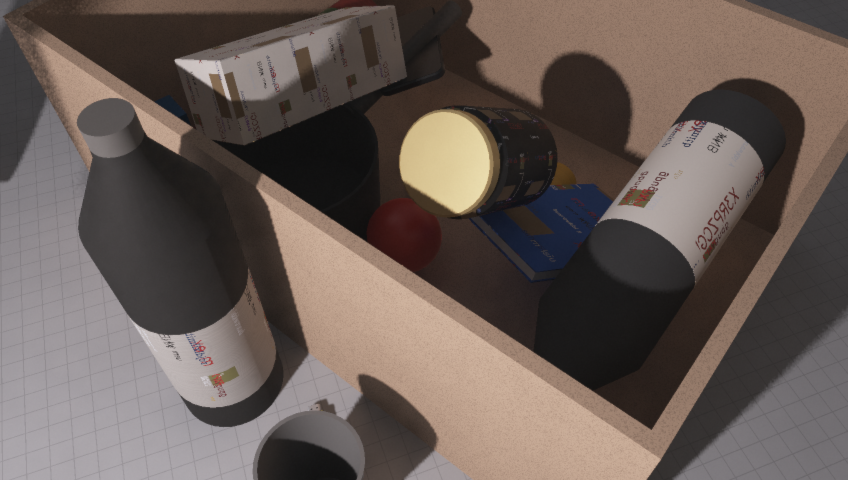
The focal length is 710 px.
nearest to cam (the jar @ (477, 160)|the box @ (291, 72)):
the jar
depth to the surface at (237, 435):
0.593 meters
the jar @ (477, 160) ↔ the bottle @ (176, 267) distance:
0.213 meters
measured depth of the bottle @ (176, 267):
0.422 meters
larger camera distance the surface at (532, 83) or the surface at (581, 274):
the surface at (532, 83)
